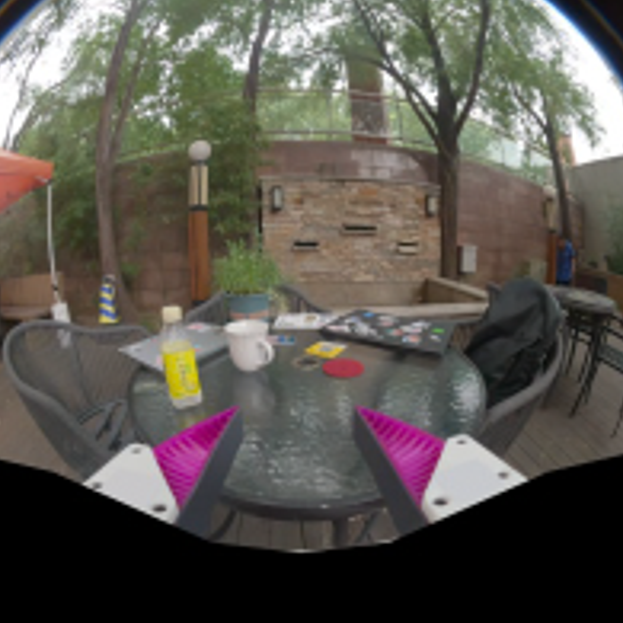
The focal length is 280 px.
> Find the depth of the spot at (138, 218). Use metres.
2.761 metres
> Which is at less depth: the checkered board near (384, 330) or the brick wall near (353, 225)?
The checkered board
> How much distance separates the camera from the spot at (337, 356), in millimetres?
659 millimetres
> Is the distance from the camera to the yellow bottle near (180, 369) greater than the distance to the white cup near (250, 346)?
No
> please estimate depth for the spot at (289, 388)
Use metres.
0.518 metres
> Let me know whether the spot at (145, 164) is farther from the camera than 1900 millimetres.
Yes
